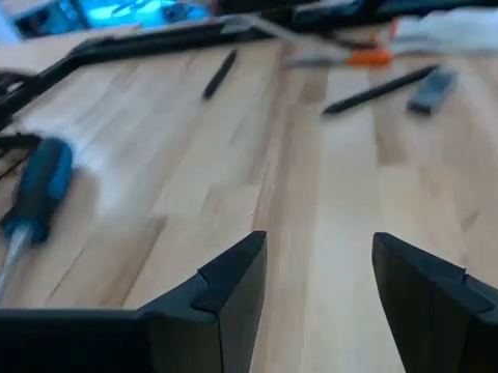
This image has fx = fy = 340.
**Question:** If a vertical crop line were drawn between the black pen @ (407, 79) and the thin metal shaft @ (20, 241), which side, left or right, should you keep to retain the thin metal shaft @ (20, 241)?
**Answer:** Left

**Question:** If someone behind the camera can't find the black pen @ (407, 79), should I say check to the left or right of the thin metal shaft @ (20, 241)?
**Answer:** Right

